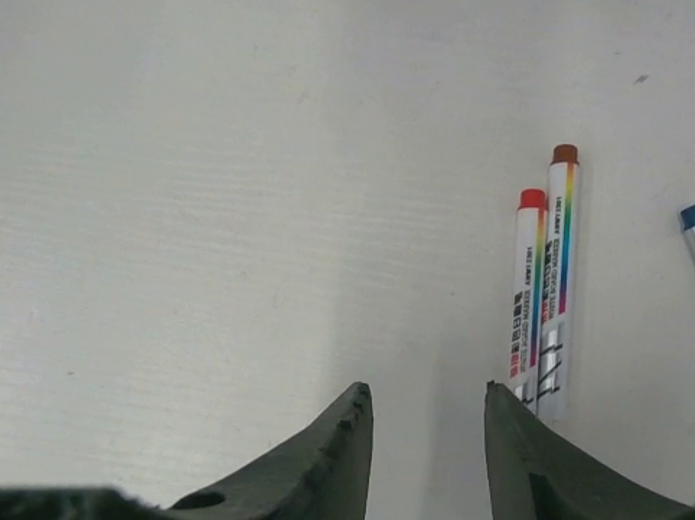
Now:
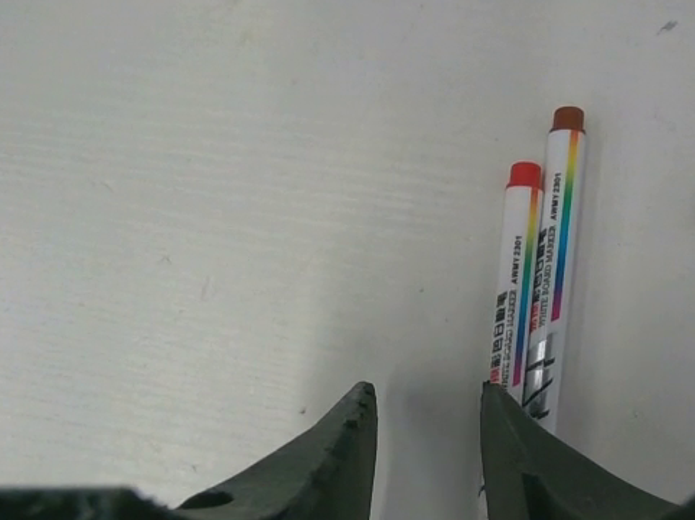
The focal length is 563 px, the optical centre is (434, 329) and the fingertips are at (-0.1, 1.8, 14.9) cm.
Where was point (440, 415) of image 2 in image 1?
[458, 408]
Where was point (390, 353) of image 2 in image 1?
[426, 345]
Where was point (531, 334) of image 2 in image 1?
[543, 325]
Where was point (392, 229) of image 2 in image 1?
[426, 245]
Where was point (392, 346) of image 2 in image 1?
[428, 339]
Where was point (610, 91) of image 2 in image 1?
[598, 130]
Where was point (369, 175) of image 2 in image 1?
[407, 202]
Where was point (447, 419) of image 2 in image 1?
[464, 413]
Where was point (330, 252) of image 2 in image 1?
[376, 265]
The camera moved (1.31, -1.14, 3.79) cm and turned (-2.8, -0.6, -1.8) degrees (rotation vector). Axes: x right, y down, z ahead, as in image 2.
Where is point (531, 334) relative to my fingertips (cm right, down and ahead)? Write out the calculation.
Same point in image 1: (543, 325)
Lens distortion: small
With the camera's turn undone = (543, 325) rotated by (2.8, 0.6, 1.8) degrees = (550, 301)
Shift in y = 301 - 334 = -33 px
Pixels from centre = 301 - 329 = -28 px
Depth = (focal length × move down - pixels from centre × move ahead) / shift = (563 × (-1.14) - (-28) × 3.79) / (-33) = (-641.82 - (-106.12)) / (-33) = -535.7 / (-33) = 16.2 cm
Right of the camera = (x - centre x) × depth / focal length = (531 - 434) × 16.2 / 563 = 2.8 cm
Down from the camera = (y - centre y) × depth / focal length = (334 - 329) × 16.2 / 563 = 0.1 cm
Offset = (right, down, depth) - fingertips = (2.8, 0.1, 16.2) - (-0.1, 1.8, 14.9) = (2.9, -1.7, 1.3) cm
Would closing now pinch that exact spot? no
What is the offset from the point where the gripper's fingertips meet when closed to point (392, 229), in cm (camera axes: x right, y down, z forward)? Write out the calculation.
Same point in image 1: (426, 245)
Lens distortion: small
With the camera's turn undone = (426, 245) rotated by (2.8, 0.6, 1.8) degrees = (435, 217)
Shift in x = 435 - 392 = 43 px
Pixels from centre = 435 - 434 = 1 px
Depth = (focal length × move right - pixels from centre × move ahead) / shift = (563 × 1.31 - 1 × 3.79) / 43 = (737.53 - 3.79) / 43 = 733.74 / 43 = 17.1 cm
Right of the camera = (x - centre x) × depth / focal length = (392 - 434) × 17.1 / 563 = -1.3 cm
Down from the camera = (y - centre y) × depth / focal length = (229 - 329) × 17.1 / 563 = -3.0 cm
Offset = (right, down, depth) - fingertips = (-1.3, -3.0, 17.1) - (-0.1, 1.8, 14.9) = (-1.2, -4.8, 2.2) cm
Would closing now pinch that exact spot? no
